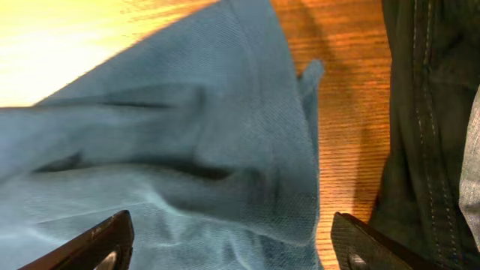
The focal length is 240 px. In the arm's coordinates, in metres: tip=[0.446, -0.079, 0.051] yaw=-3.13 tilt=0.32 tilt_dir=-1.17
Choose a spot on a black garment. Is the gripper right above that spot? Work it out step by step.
Black garment: pixel (432, 25)
Where the gripper would land: (248, 180)
Error right in the picture ≈ 0.088 m
Error up in the picture ≈ 0.083 m
Picture right, in the arm's axes = (cos(yaw), sin(yaw)) = (cos(-3.13), sin(-3.13)) = (-1.000, -0.012)
Picture up, in the arm's axes = (-sin(yaw), cos(yaw)) = (0.012, -1.000)
Move = error right × picture right + error up × picture up = 0.088 × (-1.000, -0.012) + 0.083 × (0.012, -1.000) = (-0.087, -0.084) m
Target = tip + move = (0.446, -0.079) + (-0.087, -0.084) = (0.359, -0.163) m
Length of the move = √((-0.087)² + (-0.084)²) = 0.121 m
Lined up (within 0.02 m)? 0.121 ≥ 0.02, so no
